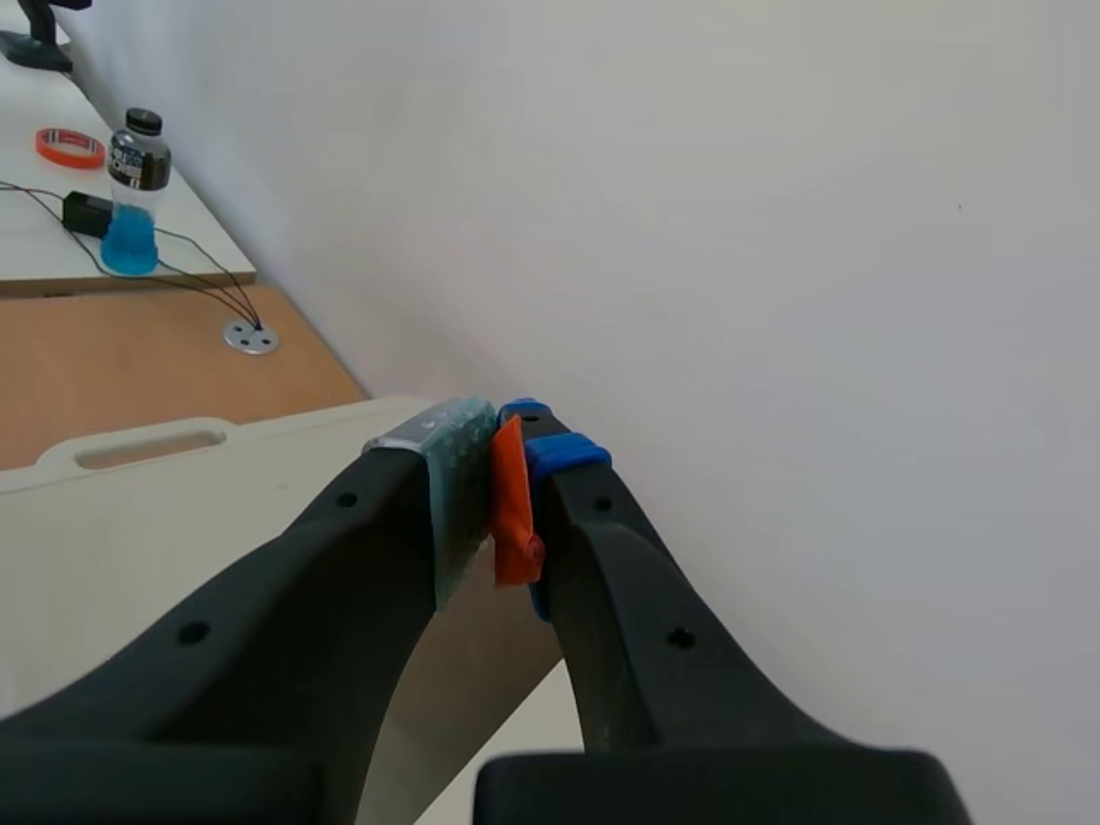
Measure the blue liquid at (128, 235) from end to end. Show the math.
Physical size ≈ 9.2 cm
Endpoints: (128, 207), (128, 275)
Apparent size = 275 - 207 = 68 px
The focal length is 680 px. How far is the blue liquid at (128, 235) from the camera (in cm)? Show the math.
Distance from the camera = focal length * physical size / apparent size = 680 * 9.2 / 68 = 92.0 cm
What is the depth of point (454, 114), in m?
0.771
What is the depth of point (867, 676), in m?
0.602
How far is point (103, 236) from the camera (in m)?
0.938
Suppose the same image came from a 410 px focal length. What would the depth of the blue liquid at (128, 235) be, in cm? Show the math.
Distance from the camera = focal length * physical size / apparent size = 410 * 9.2 / 68 = 55.5 cm
